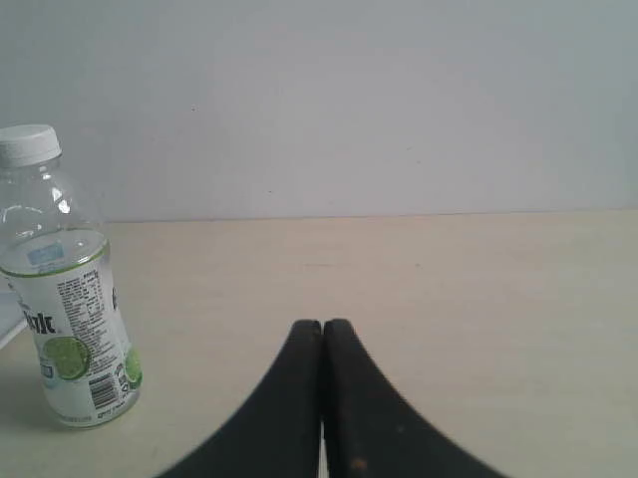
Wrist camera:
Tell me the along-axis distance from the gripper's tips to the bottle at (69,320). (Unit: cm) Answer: 18.2 cm
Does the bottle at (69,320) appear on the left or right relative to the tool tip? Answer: Left
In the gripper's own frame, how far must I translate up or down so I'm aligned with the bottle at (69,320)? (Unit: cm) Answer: Down by 10.1 cm
